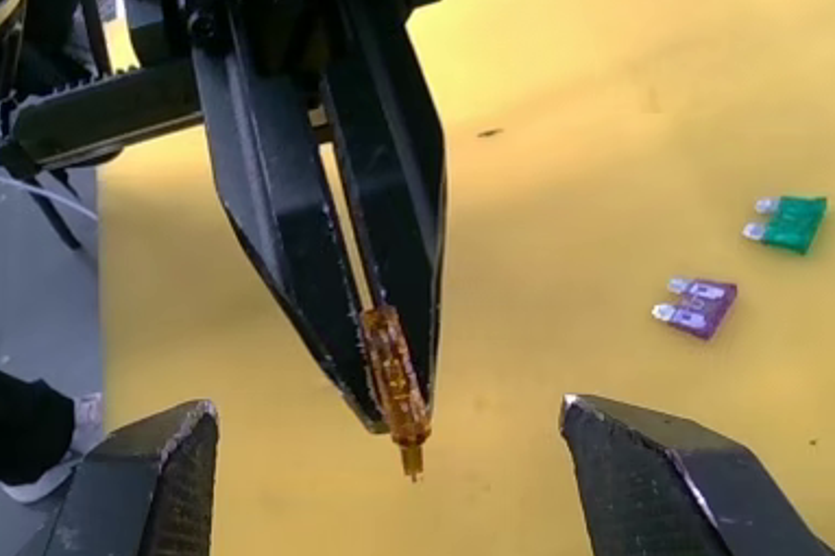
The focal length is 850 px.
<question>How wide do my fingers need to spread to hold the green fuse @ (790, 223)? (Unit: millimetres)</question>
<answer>18mm.</answer>
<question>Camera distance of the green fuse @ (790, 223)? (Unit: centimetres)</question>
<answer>24.8cm.</answer>
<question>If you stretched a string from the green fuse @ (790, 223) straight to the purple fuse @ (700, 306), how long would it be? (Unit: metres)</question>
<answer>0.038m.</answer>
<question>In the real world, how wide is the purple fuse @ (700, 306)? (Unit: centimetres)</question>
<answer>1.8cm.</answer>
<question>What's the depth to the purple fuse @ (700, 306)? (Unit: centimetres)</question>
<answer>24.4cm.</answer>
